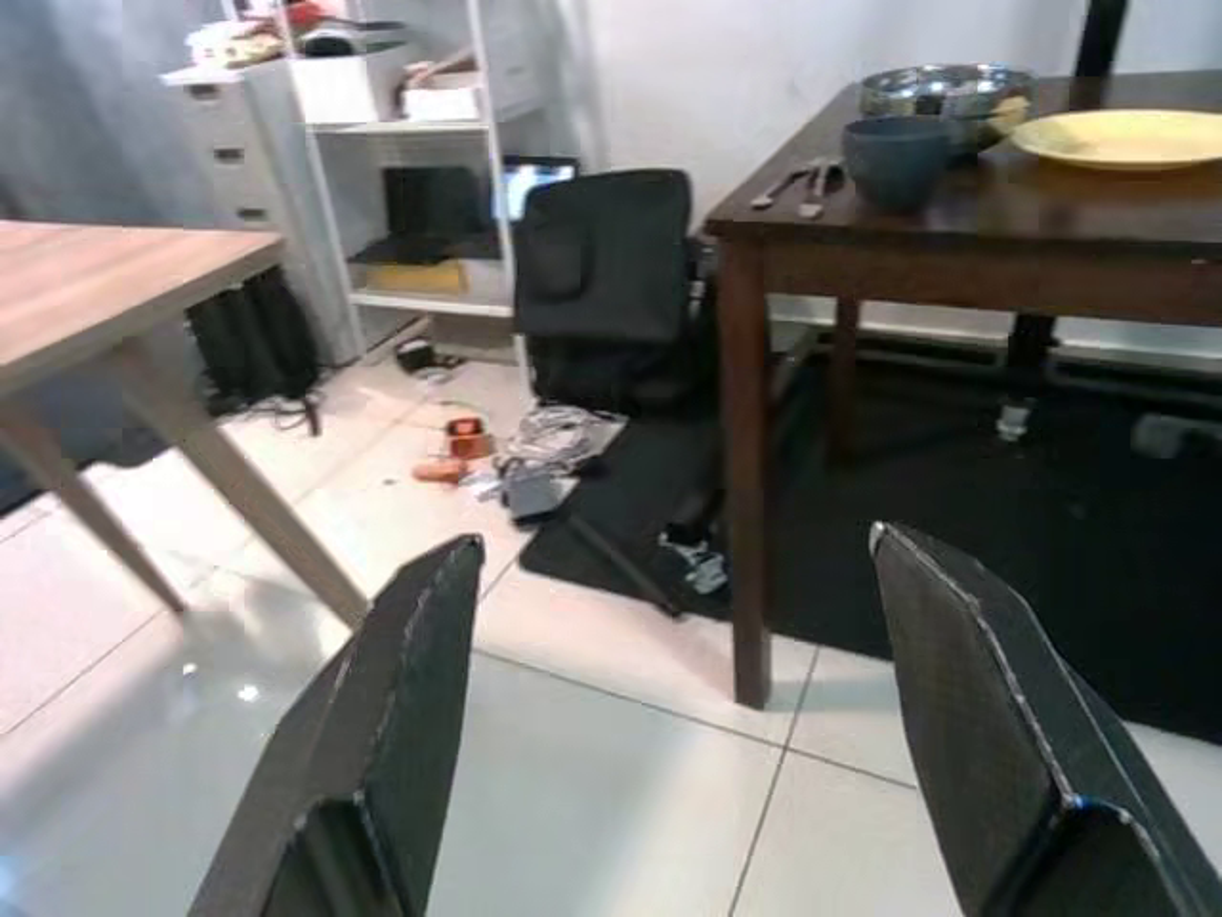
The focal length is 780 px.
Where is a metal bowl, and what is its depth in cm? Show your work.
Pixel: (982, 100)
Edge pixels: (862, 109), (1028, 109)
Size in the image = 1028 - 862 = 166 px
True size ~ 14.8 cm
Distance from the camera = focal length * true size / size in the image = 780 * 14.8 / 166 = 69.5 cm
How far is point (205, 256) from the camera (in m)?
0.70
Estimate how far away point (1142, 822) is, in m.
0.06
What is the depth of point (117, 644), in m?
1.21
